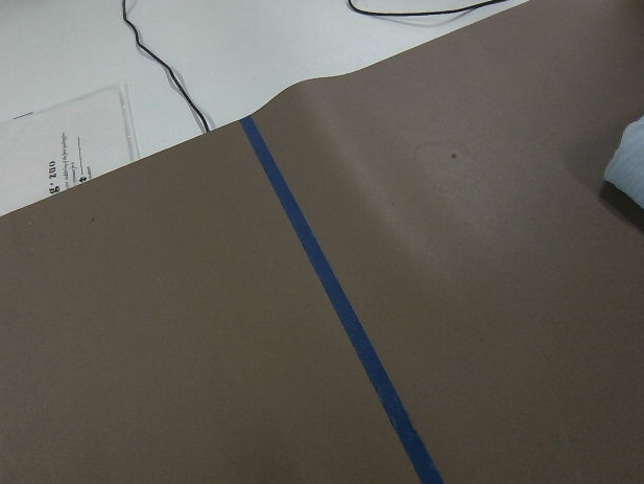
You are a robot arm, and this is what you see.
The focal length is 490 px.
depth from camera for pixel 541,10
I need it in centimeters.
41.4
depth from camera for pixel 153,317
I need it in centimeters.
31.2
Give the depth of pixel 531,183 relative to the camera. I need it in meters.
0.327
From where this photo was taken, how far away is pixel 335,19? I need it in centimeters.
61.5
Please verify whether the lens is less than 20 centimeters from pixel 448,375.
No.
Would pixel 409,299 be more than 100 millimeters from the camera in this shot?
Yes.
